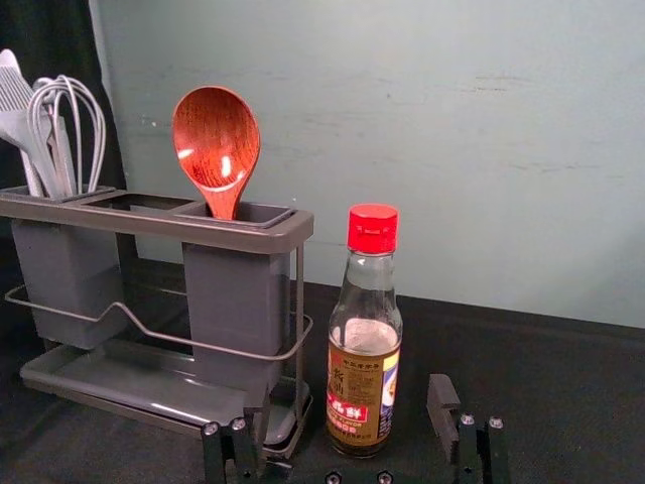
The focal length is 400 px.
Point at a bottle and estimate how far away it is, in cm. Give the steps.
Pixel: (366, 325)
Edges: (329, 327), (401, 333)
Size in the image = √((401 − 329)² + (333 − 327)²) = 72 px
Actual size ≈ 4.5 cm
Distance from the camera = focal length × actual size / size in the image = 400 × 4.5 / 72 = 25.0 cm
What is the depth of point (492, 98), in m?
0.680
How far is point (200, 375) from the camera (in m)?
0.273
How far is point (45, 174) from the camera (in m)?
0.280
